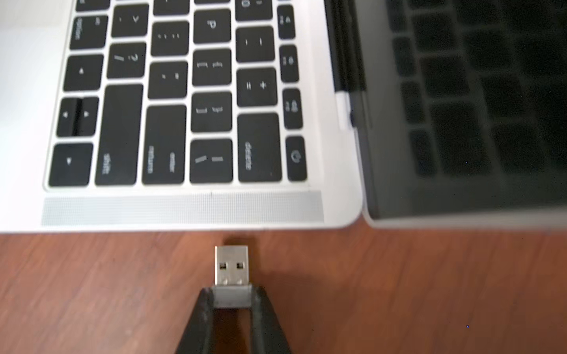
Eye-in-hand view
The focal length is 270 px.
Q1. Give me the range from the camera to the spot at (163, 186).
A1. 3.8 inches

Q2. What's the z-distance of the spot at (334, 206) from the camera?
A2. 4.2 inches

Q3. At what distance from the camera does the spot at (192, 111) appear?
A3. 4.1 inches

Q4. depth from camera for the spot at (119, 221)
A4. 3.7 inches

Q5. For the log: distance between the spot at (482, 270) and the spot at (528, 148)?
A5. 1.8 inches

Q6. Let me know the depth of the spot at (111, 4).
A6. 4.2 inches

